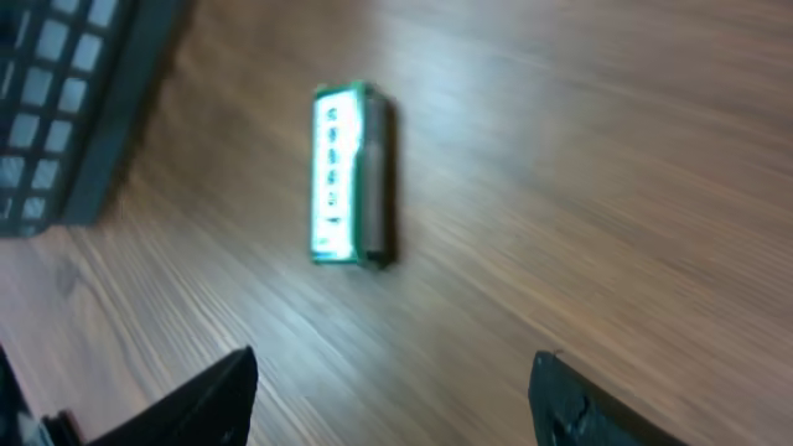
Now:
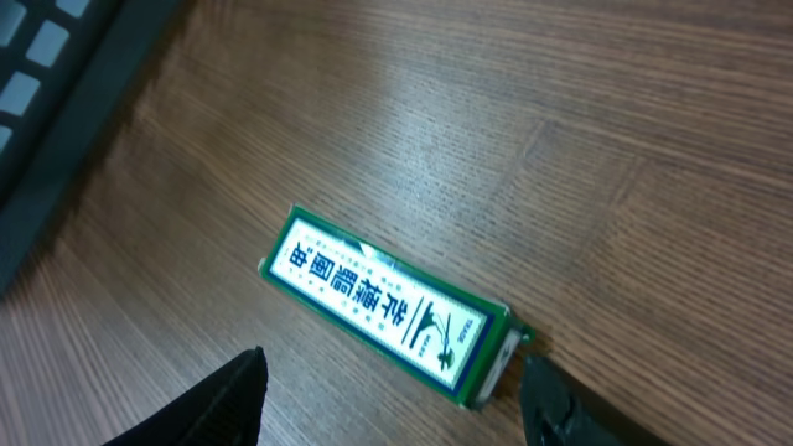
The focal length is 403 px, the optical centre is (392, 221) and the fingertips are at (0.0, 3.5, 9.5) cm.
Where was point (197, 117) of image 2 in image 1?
[227, 61]
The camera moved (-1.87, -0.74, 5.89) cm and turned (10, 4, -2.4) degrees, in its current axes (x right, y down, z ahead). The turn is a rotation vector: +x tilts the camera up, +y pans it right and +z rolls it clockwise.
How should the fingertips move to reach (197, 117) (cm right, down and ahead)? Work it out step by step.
Same point in image 1: (227, 61)
Lens distortion: small, but the point shifts too little to triangulate reliably
Depth by eye ≈ 24.8 cm
Right of the camera = (x - centre x) · depth / focal length = (197 - 392) · 24.8 / 403 = -12.0 cm
Down from the camera = (y - centre y) · depth / focal length = (117 - 221) · 24.8 / 403 = -6.4 cm
From the fingertips = (right, down, depth) - fingertips = (-12.0, -6.4, 24.8) - (0.0, 3.5, 9.5) = (-12.0, -9.9, 15.3) cm
If I closed now, would that point be between the fingertips? no
